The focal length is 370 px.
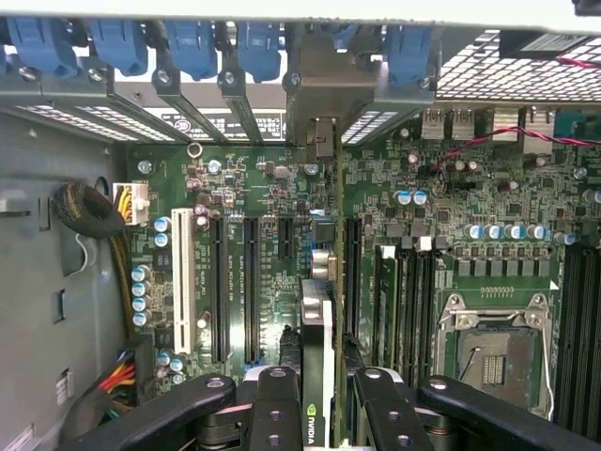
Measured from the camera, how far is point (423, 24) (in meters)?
0.078

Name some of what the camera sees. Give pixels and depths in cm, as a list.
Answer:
- motherboard [243,187]: 22.6 cm

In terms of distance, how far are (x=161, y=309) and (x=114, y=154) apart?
98mm

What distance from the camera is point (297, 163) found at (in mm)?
226

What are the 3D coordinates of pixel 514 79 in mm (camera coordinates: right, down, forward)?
(93, -65, 158)

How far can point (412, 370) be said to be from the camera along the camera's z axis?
238 mm

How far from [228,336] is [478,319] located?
0.525ft

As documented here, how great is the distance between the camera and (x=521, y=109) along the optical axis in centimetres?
20.0

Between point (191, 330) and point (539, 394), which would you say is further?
point (539, 394)

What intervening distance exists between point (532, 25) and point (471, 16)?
0.014 meters

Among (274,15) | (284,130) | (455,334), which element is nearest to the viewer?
(274,15)

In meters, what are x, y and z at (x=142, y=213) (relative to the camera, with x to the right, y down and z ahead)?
(-0.091, -0.009, 0.213)

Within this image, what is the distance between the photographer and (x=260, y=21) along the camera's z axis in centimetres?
7.8

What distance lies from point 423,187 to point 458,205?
25mm

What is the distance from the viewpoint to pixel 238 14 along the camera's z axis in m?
0.076

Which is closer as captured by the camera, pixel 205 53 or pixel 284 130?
pixel 205 53

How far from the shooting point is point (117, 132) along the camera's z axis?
0.594ft

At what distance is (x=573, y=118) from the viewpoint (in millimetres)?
221
